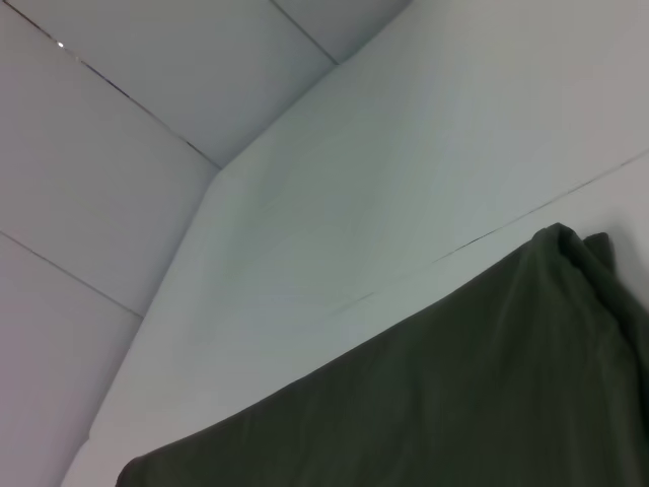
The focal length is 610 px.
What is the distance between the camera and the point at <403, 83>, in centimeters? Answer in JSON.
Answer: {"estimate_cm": 76.3}
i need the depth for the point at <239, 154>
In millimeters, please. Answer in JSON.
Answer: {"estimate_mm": 1277}
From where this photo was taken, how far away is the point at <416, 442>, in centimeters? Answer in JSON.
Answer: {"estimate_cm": 36.2}
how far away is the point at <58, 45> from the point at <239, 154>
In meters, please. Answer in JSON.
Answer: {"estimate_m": 0.398}
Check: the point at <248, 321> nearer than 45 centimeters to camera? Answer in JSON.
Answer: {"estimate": false}
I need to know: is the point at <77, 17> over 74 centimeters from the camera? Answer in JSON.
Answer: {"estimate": true}
